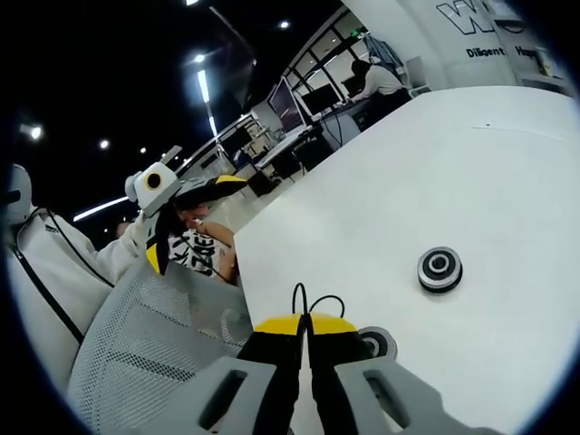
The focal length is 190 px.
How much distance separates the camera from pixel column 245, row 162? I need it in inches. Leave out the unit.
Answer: 149.1
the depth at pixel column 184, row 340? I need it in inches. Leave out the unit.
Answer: 6.6
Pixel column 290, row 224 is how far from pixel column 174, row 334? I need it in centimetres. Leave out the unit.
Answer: 30.1
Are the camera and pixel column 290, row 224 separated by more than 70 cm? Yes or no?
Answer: no
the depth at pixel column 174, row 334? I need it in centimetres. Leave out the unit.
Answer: 16.5
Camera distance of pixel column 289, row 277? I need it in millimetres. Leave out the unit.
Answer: 268
